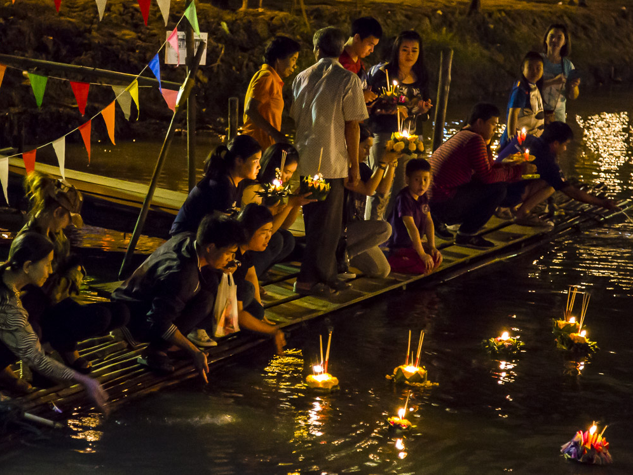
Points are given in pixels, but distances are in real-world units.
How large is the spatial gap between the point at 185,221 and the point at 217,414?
2082 mm

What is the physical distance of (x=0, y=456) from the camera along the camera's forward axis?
28.5ft

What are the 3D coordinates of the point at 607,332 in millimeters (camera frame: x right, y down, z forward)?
(2074, 679, 13401)

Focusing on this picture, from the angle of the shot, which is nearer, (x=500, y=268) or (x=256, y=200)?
(x=256, y=200)

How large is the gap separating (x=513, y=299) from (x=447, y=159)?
241 centimetres

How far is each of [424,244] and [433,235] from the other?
15 centimetres

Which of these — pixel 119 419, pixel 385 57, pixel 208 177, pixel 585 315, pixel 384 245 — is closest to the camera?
pixel 119 419

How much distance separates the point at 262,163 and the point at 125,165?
50.8 feet

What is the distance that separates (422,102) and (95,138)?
18778 millimetres

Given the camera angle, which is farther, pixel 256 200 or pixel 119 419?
pixel 256 200

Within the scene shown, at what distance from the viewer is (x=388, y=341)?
12680 millimetres

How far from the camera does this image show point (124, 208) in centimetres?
1662

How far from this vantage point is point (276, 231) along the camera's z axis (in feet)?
43.4

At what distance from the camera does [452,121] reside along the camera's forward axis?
40.0 meters

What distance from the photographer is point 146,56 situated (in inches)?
1614

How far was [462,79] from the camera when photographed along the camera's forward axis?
177 ft

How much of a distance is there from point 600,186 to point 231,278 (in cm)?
1408

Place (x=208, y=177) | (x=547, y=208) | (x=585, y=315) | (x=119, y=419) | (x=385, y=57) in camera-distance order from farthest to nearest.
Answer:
(x=385, y=57), (x=547, y=208), (x=585, y=315), (x=208, y=177), (x=119, y=419)

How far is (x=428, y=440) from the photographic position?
953cm

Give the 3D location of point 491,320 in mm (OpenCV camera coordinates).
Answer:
(1291, 609, 13885)

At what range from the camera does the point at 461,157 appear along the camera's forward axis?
55.5ft

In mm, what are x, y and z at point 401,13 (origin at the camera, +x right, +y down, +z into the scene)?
(2506, -6626, 55597)

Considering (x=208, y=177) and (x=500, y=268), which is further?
(x=500, y=268)
